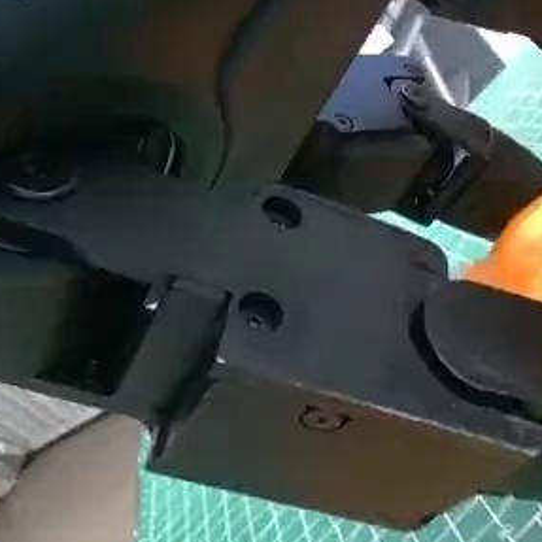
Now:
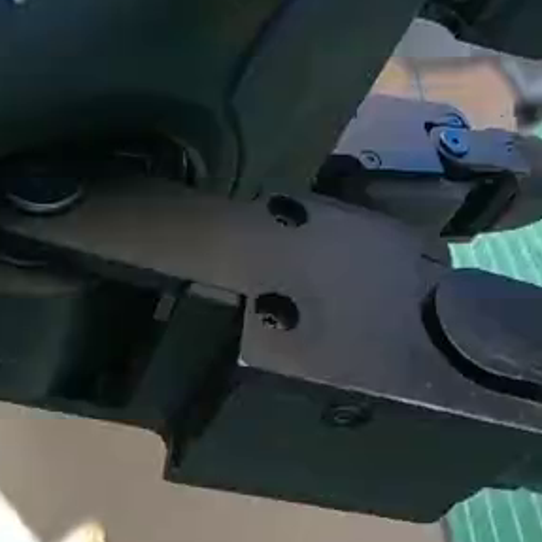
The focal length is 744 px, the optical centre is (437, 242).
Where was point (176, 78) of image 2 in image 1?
on the gripper
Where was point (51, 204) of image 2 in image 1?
on the gripper
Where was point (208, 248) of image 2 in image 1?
on the gripper
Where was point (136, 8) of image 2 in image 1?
on the gripper
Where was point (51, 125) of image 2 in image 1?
on the gripper
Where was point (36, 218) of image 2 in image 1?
on the gripper
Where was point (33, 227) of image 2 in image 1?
on the gripper
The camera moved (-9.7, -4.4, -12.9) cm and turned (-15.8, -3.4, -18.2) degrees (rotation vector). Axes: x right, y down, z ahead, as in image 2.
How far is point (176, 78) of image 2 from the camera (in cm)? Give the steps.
In image 1: it moves with the camera, so can't triangulate
Depth ≈ 6.2 cm
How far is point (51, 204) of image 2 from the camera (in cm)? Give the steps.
In image 1: it moves with the camera, so can't triangulate
Depth ≈ 5.9 cm
